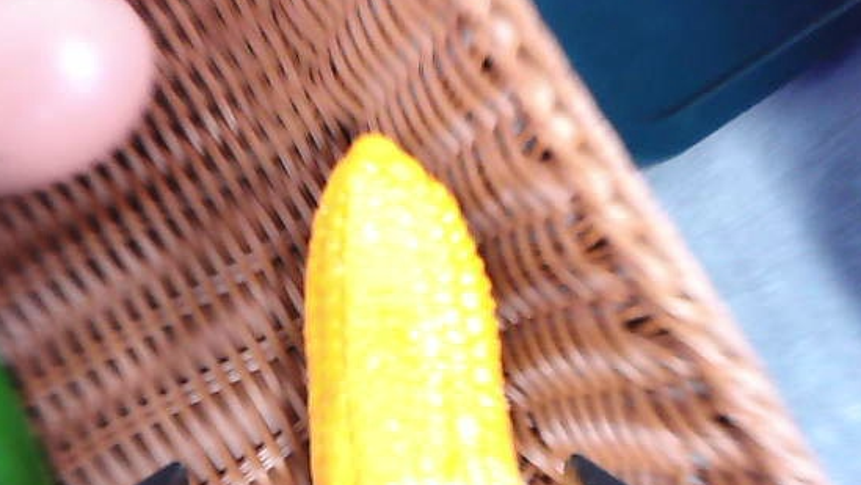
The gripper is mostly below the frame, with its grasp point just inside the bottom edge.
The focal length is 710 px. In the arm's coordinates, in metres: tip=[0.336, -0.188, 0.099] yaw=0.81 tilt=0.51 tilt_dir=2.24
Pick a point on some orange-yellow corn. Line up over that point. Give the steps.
Orange-yellow corn: at (417, 449)
Spot straight below the gripper: (374, 467)
Gap right in the image ≈ 0.009 m
Gap up in the image ≈ 0.004 m
Image right, in the arm's axes = (cos(yaw), sin(yaw)) = (cos(0.81), sin(0.81)) = (0.689, 0.724)
Image up, in the arm's axes = (-sin(yaw), cos(yaw)) = (-0.724, 0.689)
Move = gap right × image right + gap up × image up = 0.009 × (0.689, 0.724) + 0.004 × (-0.724, 0.689) = (0.003, 0.009) m
Goal = tip + move = (0.336, -0.188) + (0.003, 0.009) = (0.339, -0.179) m
Length of the move = √(0.003² + 0.009²) = 0.009 m
Lined up before moving (within 0.02 m)? 0.009 < 0.02, so yes
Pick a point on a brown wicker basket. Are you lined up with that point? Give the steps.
Brown wicker basket: at (603, 277)
Spot straight below the gripper: (374, 467)
Gap right in the image ≈ 0.049 m
Gap up in the image ≈ 0.040 m
Image right, in the arm's axes = (cos(yaw), sin(yaw)) = (cos(0.81), sin(0.81)) = (0.689, 0.724)
Image up, in the arm's axes = (-sin(yaw), cos(yaw)) = (-0.724, 0.689)
Move = gap right × image right + gap up × image up = 0.049 × (0.689, 0.724) + 0.040 × (-0.724, 0.689) = (0.005, 0.063) m
Goal = tip + move = (0.336, -0.188) + (0.005, 0.063) = (0.341, -0.125) m
Length of the move = √(0.005² + 0.063²) = 0.063 m
Lined up (within 0.02 m)? 0.063 ≥ 0.02, so no
